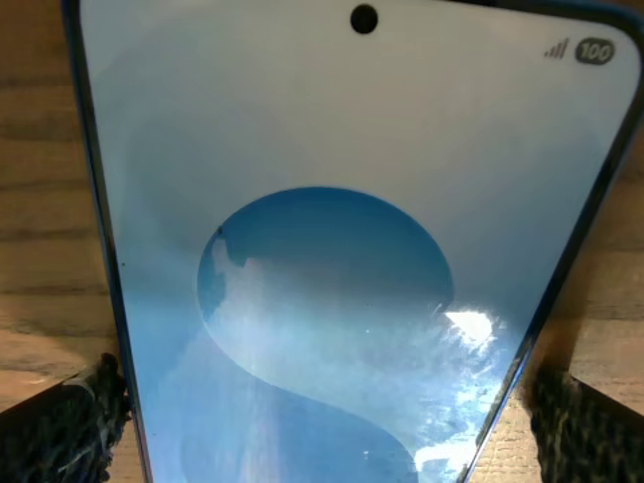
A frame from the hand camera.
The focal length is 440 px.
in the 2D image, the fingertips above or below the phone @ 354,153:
below
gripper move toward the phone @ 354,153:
4 mm right, 56 mm up, 11 mm back
